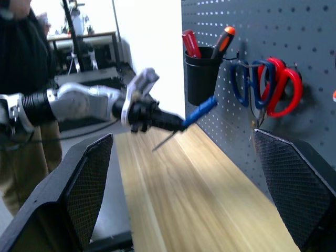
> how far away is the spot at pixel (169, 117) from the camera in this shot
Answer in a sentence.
It's about 15.3 inches away.
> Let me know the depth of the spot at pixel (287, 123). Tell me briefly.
Somewhere near 13.8 inches.
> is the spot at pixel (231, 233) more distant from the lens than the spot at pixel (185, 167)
no
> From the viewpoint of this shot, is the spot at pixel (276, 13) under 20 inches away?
yes
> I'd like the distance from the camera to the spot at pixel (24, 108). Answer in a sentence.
I'd say 13.9 inches.
